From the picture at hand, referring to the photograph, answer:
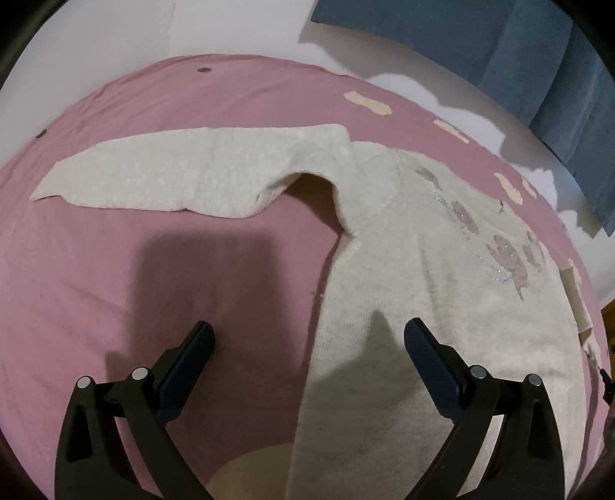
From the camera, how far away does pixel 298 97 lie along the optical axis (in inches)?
12.53

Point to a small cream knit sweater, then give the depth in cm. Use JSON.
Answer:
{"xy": [423, 277], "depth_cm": 15.6}

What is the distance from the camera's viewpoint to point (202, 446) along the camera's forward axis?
7.1 centimetres

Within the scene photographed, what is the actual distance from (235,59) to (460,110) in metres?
0.69

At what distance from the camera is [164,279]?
4.53 inches

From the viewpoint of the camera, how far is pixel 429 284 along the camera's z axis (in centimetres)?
15.4

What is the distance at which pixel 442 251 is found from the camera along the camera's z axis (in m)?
0.18

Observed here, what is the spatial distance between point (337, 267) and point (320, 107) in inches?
11.32

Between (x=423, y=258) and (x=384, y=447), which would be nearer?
(x=384, y=447)

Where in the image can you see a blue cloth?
[499,46]

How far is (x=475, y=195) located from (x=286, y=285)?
32.3 centimetres

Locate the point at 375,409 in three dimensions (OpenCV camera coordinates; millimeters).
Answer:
(32, 74, 93)

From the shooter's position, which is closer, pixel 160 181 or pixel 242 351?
pixel 242 351

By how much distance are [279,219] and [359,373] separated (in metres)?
0.11

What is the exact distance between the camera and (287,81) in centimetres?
36.6

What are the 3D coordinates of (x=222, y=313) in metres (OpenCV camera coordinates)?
(-0.044, 0.029, 0.113)

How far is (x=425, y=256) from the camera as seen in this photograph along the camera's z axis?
0.17m

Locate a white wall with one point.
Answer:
(230, 27)

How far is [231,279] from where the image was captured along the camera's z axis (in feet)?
0.41

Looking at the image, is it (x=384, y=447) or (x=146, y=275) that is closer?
(x=384, y=447)

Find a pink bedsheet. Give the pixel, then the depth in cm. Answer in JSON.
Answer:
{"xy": [153, 277], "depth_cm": 11.4}
